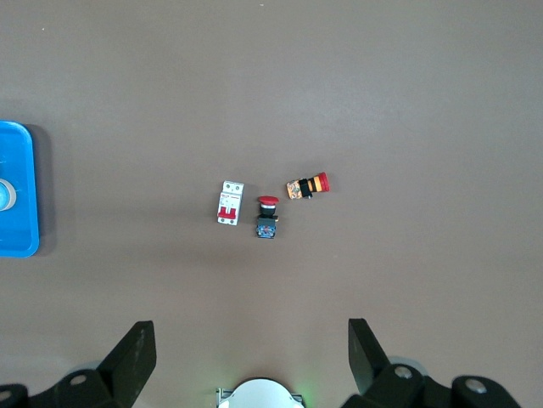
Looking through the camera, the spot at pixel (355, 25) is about 23.3 inches away.
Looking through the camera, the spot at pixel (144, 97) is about 24.4 inches away.
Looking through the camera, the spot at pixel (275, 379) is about 28.0 inches away.
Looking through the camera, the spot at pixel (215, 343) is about 27.6 inches away.
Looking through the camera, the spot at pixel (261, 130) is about 24.6 inches away.
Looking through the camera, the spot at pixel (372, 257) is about 26.1 inches away.
